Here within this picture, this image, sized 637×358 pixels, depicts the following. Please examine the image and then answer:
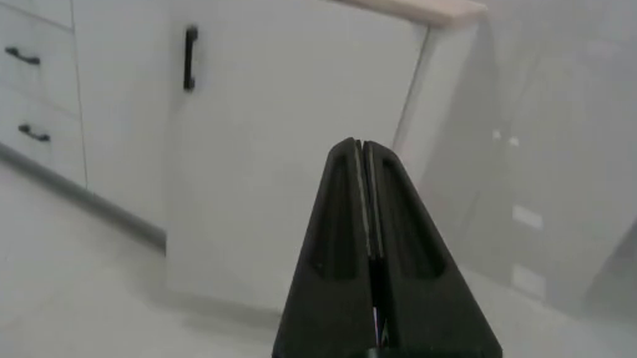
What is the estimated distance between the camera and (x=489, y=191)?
122.2 cm

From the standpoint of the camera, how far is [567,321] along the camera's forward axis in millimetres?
1265

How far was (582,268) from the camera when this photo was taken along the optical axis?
118.0 centimetres

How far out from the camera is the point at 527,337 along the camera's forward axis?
3.868 feet

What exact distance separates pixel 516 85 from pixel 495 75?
62 millimetres

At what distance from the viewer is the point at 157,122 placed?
3.059 ft

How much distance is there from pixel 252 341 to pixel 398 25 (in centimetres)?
76.4

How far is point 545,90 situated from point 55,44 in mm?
1242

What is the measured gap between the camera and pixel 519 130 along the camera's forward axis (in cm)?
111.3

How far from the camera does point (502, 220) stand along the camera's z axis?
1.237 meters

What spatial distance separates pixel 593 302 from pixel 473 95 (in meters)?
0.859

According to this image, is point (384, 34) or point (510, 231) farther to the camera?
point (510, 231)

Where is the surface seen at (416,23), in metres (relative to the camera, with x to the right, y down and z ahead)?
(0.149, -0.235, 0.600)

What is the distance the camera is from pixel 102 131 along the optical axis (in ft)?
3.384

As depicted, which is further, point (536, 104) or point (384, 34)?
point (536, 104)

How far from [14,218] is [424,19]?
47.74 inches

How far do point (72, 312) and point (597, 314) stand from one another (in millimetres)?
1530

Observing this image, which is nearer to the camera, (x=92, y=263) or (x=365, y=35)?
(x=365, y=35)

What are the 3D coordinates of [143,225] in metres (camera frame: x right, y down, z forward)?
(-0.498, 0.131, 1.184)

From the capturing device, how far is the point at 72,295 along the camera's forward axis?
3.243 feet

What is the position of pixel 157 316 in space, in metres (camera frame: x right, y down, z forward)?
(-0.379, 0.324, 0.984)

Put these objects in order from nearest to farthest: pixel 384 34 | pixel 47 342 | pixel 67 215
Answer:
pixel 384 34, pixel 47 342, pixel 67 215

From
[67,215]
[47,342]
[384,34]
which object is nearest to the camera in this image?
[384,34]
